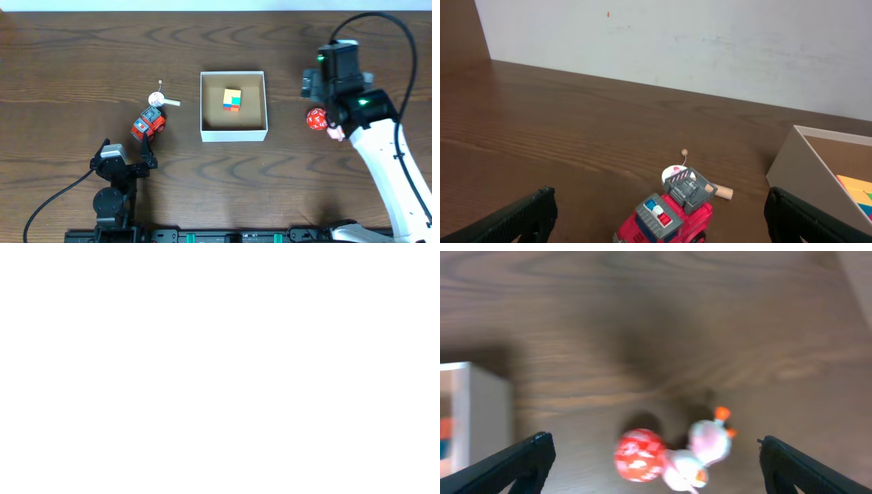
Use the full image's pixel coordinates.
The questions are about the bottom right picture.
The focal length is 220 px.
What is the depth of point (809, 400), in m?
0.396
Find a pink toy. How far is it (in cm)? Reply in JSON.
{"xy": [700, 453], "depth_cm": 28.7}
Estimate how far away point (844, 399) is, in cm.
41.1
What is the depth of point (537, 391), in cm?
31.1
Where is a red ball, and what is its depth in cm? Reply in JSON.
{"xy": [640, 455], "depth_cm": 25.5}
